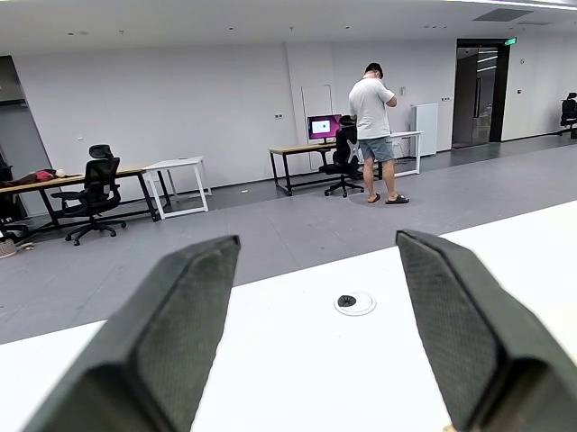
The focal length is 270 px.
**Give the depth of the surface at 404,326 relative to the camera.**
37.0 cm

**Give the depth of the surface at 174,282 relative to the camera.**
6.4 cm

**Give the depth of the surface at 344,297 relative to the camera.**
43.8 cm

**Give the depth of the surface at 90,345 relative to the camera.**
5.0 cm

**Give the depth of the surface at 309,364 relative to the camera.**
32.4 cm

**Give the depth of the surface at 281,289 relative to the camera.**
47.9 cm

